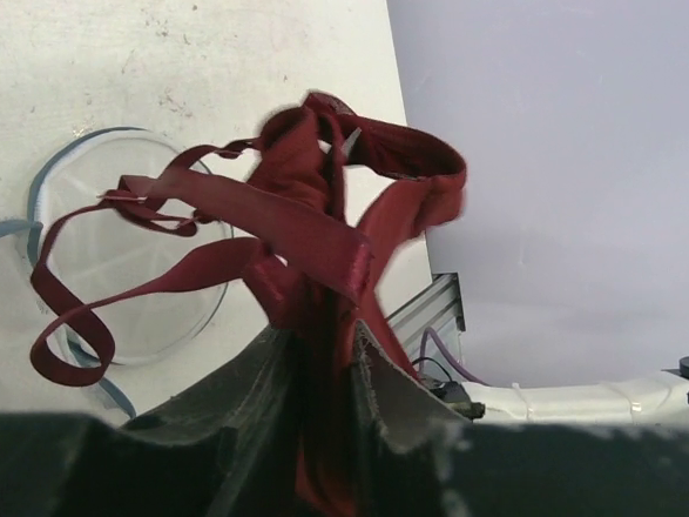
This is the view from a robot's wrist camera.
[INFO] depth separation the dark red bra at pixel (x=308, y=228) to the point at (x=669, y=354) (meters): 0.500
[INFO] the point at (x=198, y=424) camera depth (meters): 0.071
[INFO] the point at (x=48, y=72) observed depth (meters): 0.310
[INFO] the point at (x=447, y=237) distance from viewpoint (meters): 0.736
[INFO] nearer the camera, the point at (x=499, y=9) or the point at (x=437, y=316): point at (x=499, y=9)
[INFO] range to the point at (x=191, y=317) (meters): 0.388
